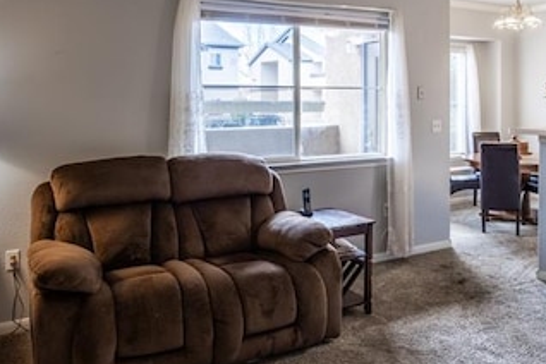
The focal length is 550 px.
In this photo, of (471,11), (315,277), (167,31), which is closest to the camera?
(315,277)

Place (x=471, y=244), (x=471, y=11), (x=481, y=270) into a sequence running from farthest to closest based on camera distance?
(x=471, y=11)
(x=471, y=244)
(x=481, y=270)

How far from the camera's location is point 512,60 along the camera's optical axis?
24.6 feet

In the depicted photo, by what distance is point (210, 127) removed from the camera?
3950mm

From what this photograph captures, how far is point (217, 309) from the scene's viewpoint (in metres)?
2.72

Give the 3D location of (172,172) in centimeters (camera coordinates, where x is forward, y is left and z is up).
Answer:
(331, 59, 6)

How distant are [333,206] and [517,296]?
1.46 meters

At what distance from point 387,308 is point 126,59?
2.29 meters

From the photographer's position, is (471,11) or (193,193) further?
(471,11)

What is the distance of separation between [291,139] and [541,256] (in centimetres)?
208

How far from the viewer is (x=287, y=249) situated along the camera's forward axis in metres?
3.06

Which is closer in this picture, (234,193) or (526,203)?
(234,193)

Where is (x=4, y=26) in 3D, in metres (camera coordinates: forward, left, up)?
(3.14, 1.51, 0.88)

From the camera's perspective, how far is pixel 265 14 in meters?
3.90

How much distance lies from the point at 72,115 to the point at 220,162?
92 centimetres

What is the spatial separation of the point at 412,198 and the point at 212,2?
230cm

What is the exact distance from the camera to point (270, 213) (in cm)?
346

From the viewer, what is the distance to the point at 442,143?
4.82 metres

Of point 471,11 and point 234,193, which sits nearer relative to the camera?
point 234,193

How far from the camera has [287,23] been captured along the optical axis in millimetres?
4017

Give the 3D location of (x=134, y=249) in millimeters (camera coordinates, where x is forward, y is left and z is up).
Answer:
(3034, 731, -353)

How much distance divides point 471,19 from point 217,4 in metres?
4.55

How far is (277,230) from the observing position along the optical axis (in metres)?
3.19
